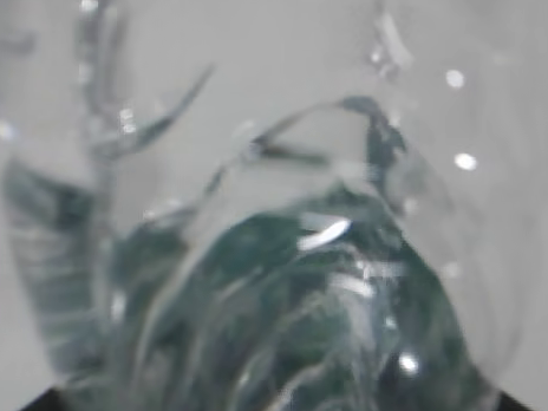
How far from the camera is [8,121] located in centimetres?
31.4

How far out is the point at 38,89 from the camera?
1.037 feet

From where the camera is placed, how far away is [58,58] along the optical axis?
1.038 feet

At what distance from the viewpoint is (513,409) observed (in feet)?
0.248

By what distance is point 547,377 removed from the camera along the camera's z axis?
0.382m

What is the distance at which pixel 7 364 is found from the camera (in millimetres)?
351
